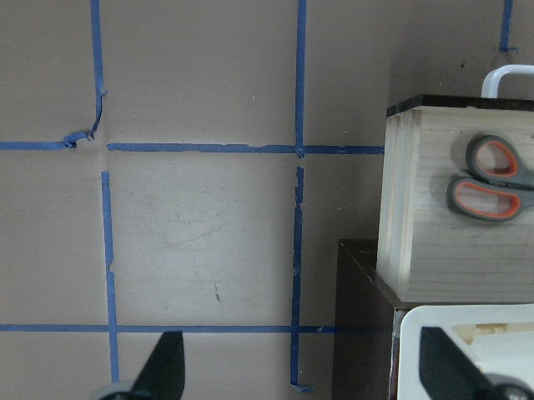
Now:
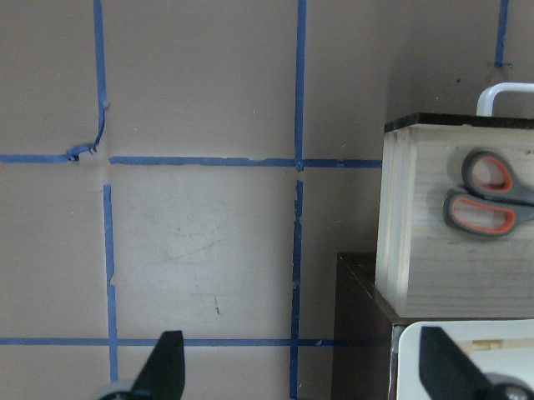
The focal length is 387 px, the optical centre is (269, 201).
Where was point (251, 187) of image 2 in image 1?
[252, 173]
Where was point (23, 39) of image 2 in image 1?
out of view
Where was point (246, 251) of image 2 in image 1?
[246, 237]
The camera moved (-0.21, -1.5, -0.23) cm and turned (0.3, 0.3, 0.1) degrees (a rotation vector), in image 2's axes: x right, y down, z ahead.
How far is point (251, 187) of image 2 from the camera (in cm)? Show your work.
Same point in image 1: (252, 173)
Lens distortion: small
With the camera's turn undone = (252, 173) rotated by (-0.3, -0.3, -0.1) degrees = (250, 175)
Disparity in y = 175 - 187 = -12 px
Pixels from centre = 175 - 201 = -26 px
Depth = (focal length * move down - pixels from centre * move ahead) / disparity = (387 * (-1.5) - (-26) * (-0.23)) / (-12) = (-580.5 - 5.98) / (-12) = -586.48 / (-12) = 48.9 cm
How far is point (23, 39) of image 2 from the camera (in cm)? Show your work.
Same point in image 1: out of view, so can't triangulate
Depth: about 45.4 cm
